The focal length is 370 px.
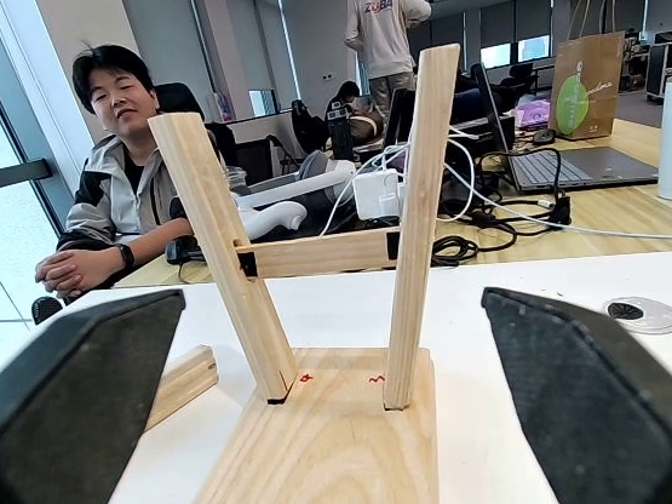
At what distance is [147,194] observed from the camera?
107.1 cm

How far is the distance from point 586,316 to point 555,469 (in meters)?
0.03

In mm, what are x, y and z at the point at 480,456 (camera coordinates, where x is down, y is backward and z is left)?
(130, -227, -92)

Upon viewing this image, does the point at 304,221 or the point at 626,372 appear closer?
the point at 626,372

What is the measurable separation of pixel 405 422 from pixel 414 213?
0.13 meters

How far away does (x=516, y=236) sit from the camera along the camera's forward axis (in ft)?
1.79

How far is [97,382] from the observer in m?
0.06

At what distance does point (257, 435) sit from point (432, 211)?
18.7 centimetres

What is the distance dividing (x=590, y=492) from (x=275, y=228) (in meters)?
0.64

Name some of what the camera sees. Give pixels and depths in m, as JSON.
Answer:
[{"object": "board", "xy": [322, 459], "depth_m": 0.217}]

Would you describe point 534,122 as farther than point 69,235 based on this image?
Yes

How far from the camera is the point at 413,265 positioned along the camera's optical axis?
22.1 cm

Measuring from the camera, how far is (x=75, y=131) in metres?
1.36

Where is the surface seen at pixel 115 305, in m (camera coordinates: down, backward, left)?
(0.011, -0.075, 0.045)

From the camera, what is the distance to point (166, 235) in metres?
0.97

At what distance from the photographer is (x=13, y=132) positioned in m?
1.42

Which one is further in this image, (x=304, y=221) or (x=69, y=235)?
(x=69, y=235)

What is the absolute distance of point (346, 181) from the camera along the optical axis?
28.73 inches
